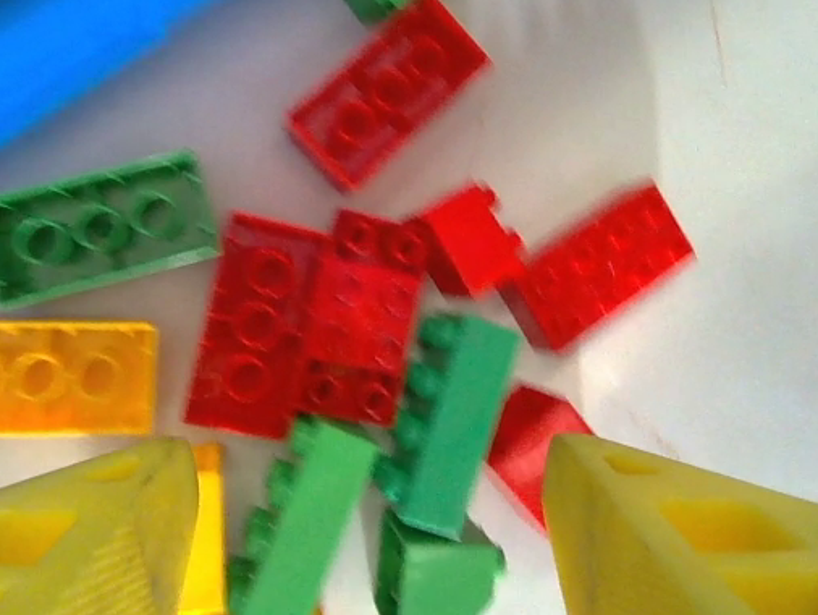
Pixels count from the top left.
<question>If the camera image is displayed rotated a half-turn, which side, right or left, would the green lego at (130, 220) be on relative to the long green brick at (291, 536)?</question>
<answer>right</answer>
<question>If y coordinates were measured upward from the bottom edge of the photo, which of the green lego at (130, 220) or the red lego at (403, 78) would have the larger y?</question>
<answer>the red lego</answer>
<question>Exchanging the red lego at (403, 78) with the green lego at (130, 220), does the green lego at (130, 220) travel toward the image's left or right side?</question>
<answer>right</answer>
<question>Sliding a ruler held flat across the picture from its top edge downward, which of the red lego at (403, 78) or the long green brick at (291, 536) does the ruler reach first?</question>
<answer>the red lego</answer>
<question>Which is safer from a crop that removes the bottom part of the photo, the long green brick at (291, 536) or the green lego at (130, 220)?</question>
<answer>the green lego</answer>
